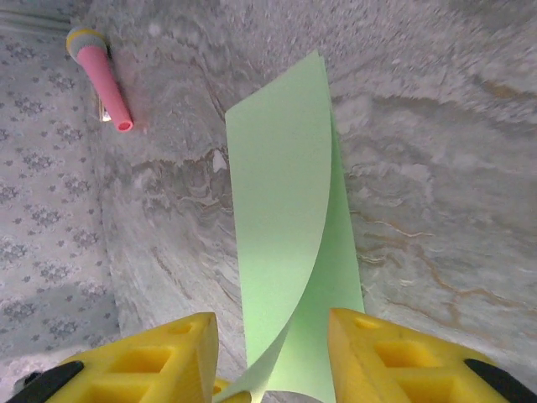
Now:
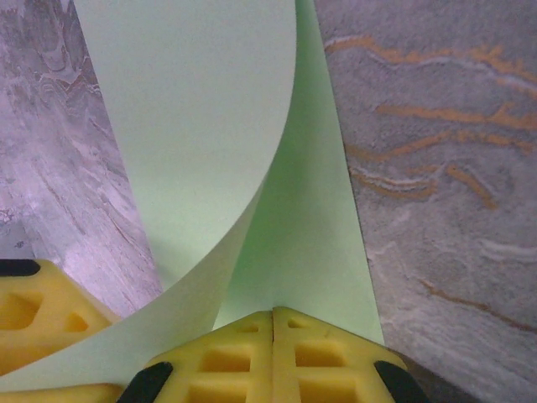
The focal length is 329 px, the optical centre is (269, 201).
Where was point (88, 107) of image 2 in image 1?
[219, 219]
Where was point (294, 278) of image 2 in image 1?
[337, 305]
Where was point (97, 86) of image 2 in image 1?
[229, 209]
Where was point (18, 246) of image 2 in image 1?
[107, 317]
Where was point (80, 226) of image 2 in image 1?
[187, 293]
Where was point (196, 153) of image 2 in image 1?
[289, 247]
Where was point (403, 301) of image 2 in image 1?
[381, 308]
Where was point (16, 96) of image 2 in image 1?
[151, 205]
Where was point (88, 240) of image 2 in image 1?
[193, 303]
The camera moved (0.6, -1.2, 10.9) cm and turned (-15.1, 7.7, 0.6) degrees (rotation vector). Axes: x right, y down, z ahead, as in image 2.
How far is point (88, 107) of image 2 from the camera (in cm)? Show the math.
Same point in image 1: (219, 219)
Lens distortion: small
Without the rotation = (219, 219) rotated by (15.1, -7.7, -0.6) degrees = (170, 131)
Parallax in x = 170 - 88 = 82 px
Pixels from centre = 170 - 269 = -99 px
Depth = (focal length * move right - pixels from centre * move ahead) / parallax = (329 * 0.6 - (-99) * 10.9) / 82 = (197.4 - (-1079.1)) / 82 = 1276.5 / 82 = 15.6 cm
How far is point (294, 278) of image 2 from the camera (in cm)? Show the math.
Same point in image 1: (337, 305)
Lens distortion: small
Without the rotation = (337, 305) rotated by (15.1, -7.7, -0.6) degrees = (290, 213)
Parallax in y = 213 - 278 = -65 px
Pixels from centre = 213 - 201 = 12 px
Depth = (focal length * move down - pixels from centre * move ahead) / parallax = (329 * (-1.2) - 12 * 10.9) / (-65) = (-394.8 - 130.8) / (-65) = -525.6 / (-65) = 8.1 cm
